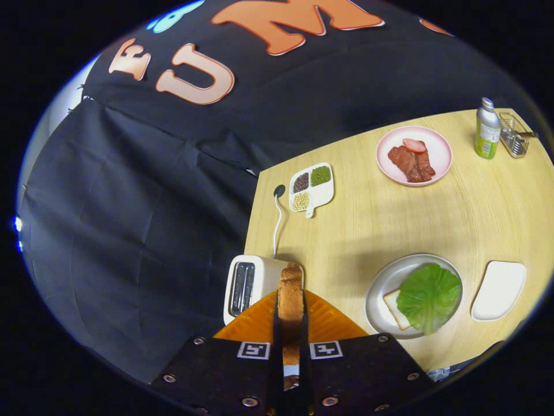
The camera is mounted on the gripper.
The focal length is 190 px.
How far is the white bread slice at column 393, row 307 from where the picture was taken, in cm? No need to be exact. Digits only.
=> 26
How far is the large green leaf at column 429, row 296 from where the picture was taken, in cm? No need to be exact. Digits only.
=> 22
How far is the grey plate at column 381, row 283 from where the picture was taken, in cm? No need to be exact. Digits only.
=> 31
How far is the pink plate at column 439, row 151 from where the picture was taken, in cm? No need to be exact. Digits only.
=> 31
